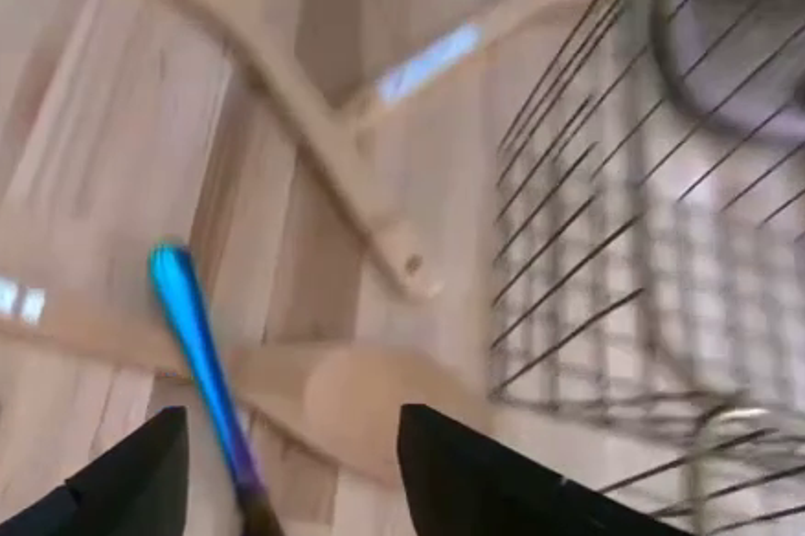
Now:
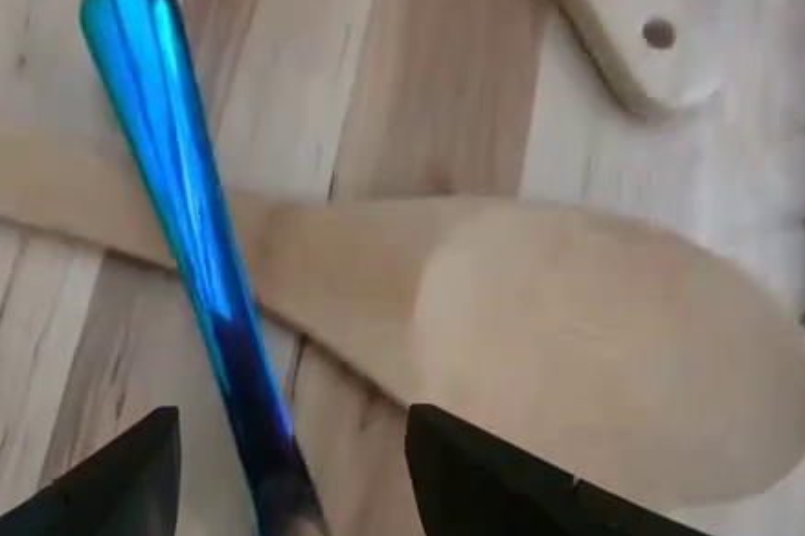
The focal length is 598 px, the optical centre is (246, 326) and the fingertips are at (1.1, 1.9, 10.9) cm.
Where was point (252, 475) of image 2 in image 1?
[233, 475]
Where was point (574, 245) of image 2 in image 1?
[380, 363]
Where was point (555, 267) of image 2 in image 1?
[373, 374]
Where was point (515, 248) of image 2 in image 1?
[353, 365]
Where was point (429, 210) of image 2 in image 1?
[312, 348]
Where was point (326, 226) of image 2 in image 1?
[263, 357]
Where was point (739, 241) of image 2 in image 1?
[457, 358]
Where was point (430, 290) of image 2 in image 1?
[313, 386]
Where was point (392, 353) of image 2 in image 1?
[296, 416]
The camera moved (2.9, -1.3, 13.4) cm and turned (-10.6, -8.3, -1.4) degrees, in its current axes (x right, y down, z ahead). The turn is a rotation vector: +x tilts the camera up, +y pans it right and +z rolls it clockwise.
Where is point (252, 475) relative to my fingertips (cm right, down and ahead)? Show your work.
In image 1: (233, 475)
Lens distortion: small
Corrected for the turn = (233, 475) rotated by (10.6, 8.3, 1.4) degrees = (317, 363)
Disparity in y = 363 - 475 = -112 px
Pixels from centre = 363 - 326 = 37 px
Depth = (focal length * move down - pixels from centre * move ahead) / disparity = (598 * (-1.3) - 37 * 13.4) / (-112) = (-777.4 - 495.8) / (-112) = -1273.2 / (-112) = 11.4 cm
Right of the camera = (x - centre x) * depth / focal length = (252 - 246) * 11.4 / 598 = 0.1 cm
Down from the camera = (y - centre y) * depth / focal length = (475 - 326) * 11.4 / 598 = 2.8 cm
Offset = (right, down, depth) - fingertips = (0.1, 2.8, 11.4) - (1.1, 1.9, 10.9) = (-1.0, 0.9, 0.5) cm
Would closing now pinch that exact spot? maybe
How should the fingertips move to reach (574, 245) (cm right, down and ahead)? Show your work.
In image 1: (380, 363)
Lens distortion: small
Corrected for the turn = (380, 363) rotated by (10.6, 8.3, 1.4) degrees = (476, 255)
Disparity in x = 476 - 574 = -98 px
Pixels from centre = 476 - 246 = 230 px
Depth = (focal length * move right - pixels from centre * move ahead) / disparity = (598 * 2.9 - 230 * 13.4) / (-98) = (1734.2 - 3082) / (-98) = -1347.8 / (-98) = 13.8 cm
Right of the camera = (x - centre x) * depth / focal length = (574 - 246) * 13.8 / 598 = 7.6 cm
Down from the camera = (y - centre y) * depth / focal length = (245 - 326) * 13.8 / 598 = -1.9 cm
Offset = (right, down, depth) - fingertips = (7.6, -1.9, 13.8) - (1.1, 1.9, 10.9) = (6.5, -3.8, 2.9) cm
Would closing now pinch that exact spot? no
